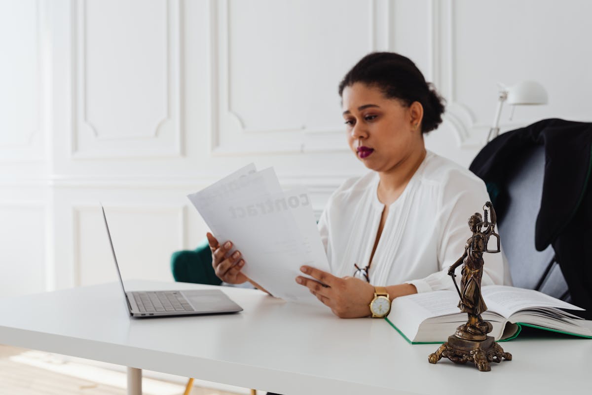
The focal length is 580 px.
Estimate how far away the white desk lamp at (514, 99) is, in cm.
200.0
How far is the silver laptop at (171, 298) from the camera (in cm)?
121.9
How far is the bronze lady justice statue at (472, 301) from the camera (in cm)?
77.0
